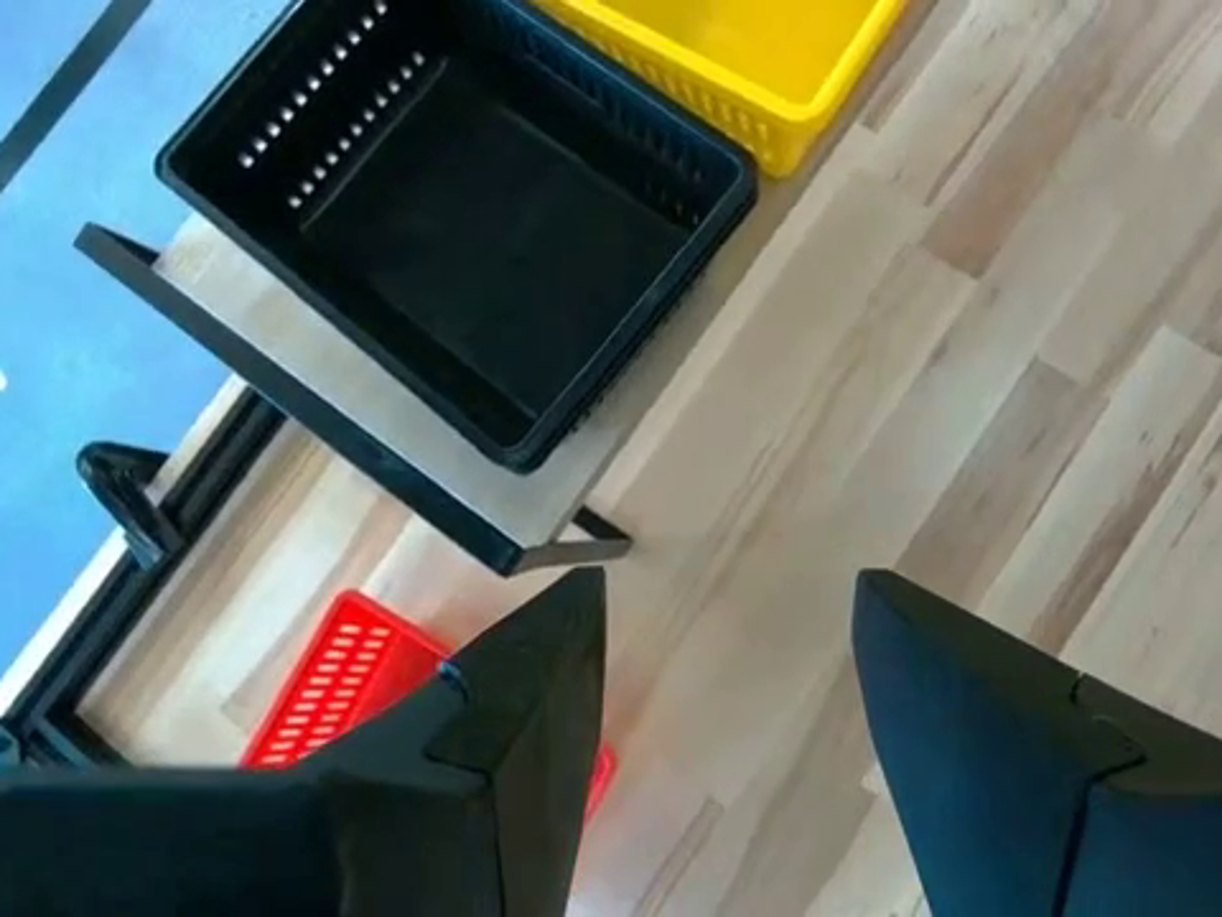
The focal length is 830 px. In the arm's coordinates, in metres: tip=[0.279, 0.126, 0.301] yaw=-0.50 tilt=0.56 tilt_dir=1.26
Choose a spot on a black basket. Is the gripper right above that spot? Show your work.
Black basket: pixel (479, 194)
Where the gripper would land: (766, 626)
Offset right in the image ≈ -0.097 m
Offset up in the image ≈ 0.150 m
Image right, in the arm's axes = (cos(yaw), sin(yaw)) = (cos(-0.50), sin(-0.50)) = (0.878, -0.479)
Image up, in the arm's axes = (-sin(yaw), cos(yaw)) = (0.479, 0.878)
Move = offset right × image right + offset up × image up = -0.097 × (0.878, -0.479) + 0.150 × (0.479, 0.878) = (-0.013, 0.178) m
Target = tip + move = (0.279, 0.126) + (-0.013, 0.178) = (0.266, 0.304) m
Distance to move = √((-0.013)² + 0.178²) = 0.178 m
Lined up (within 0.02 m)? 0.178 ≥ 0.02, so no
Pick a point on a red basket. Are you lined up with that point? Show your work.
Red basket: pixel (372, 658)
Where the gripper would land: (766, 626)
Offset right in the image ≈ -0.203 m
Offset up in the image ≈ -0.018 m
Image right, in the arm's axes = (cos(yaw), sin(yaw)) = (cos(-0.50), sin(-0.50)) = (0.878, -0.479)
Image up, in the arm's axes = (-sin(yaw), cos(yaw)) = (0.479, 0.878)
Move = offset right × image right + offset up × image up = -0.203 × (0.878, -0.479) + (-0.018) × (0.479, 0.878) = (-0.187, 0.081) m
Target = tip + move = (0.279, 0.126) + (-0.187, 0.081) = (0.092, 0.207) m
Distance to move = √((-0.187)² + 0.081²) = 0.204 m
Lined up (within 0.02 m)? 0.204 ≥ 0.02, so no
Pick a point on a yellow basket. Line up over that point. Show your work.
Yellow basket: pixel (785, 39)
Where the gripper would land: (766, 626)
Offset right in the image ≈ 0.012 m
Offset up in the image ≈ 0.213 m
Image right, in the arm's axes = (cos(yaw), sin(yaw)) = (cos(-0.50), sin(-0.50)) = (0.878, -0.479)
Image up, in the arm's axes = (-sin(yaw), cos(yaw)) = (0.479, 0.878)
Move = offset right × image right + offset up × image up = 0.012 × (0.878, -0.479) + 0.213 × (0.479, 0.878) = (0.113, 0.181) m
Target = tip + move = (0.279, 0.126) + (0.113, 0.181) = (0.392, 0.307) m
Distance to move = √(0.113² + 0.181²) = 0.213 m
Lined up before the move (within 0.02 m)? 0.213 ≥ 0.02, so no
